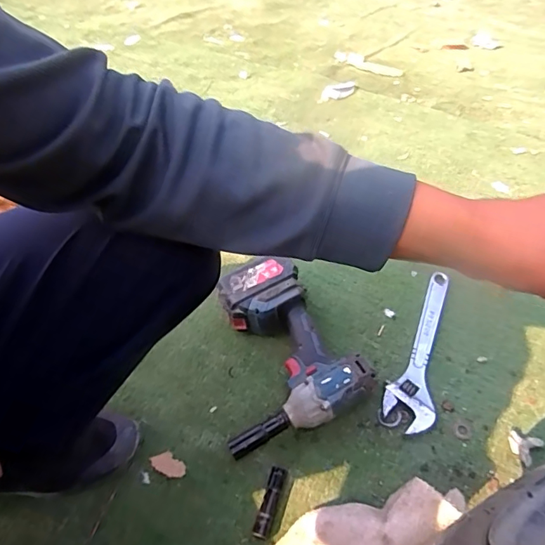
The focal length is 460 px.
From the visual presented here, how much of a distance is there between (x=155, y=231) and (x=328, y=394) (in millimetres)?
342

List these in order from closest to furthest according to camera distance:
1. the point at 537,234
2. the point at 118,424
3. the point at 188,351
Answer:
the point at 537,234 < the point at 118,424 < the point at 188,351

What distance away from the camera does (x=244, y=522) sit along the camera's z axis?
53.9cm

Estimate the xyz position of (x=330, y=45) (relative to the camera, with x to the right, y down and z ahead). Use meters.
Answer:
(0.228, -0.893, 1.804)

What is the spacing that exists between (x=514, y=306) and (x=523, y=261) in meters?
0.532

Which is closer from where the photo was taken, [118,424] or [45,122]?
[45,122]

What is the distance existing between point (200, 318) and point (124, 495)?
27.5cm

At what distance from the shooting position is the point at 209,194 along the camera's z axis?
0.312 meters

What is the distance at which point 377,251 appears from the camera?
1.030 ft

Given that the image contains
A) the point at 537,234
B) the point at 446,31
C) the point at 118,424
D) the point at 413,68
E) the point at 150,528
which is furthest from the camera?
the point at 446,31

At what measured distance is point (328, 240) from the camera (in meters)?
0.317

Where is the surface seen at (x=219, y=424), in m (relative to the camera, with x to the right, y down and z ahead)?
(-0.071, 0.204, 0.623)

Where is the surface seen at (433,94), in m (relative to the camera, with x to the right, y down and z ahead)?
(0.487, -0.538, 1.368)

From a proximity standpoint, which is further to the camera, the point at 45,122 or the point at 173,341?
the point at 173,341

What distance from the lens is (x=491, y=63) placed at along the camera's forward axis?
1.598 metres

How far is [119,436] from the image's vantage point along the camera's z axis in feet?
1.953

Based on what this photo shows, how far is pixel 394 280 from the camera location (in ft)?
2.529

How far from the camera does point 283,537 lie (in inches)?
20.48

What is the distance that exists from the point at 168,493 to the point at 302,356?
0.237m

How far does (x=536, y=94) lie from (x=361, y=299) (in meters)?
1.060

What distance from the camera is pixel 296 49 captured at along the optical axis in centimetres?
178.9

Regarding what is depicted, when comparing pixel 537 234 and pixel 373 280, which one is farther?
pixel 373 280

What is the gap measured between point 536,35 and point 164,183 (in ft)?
7.182
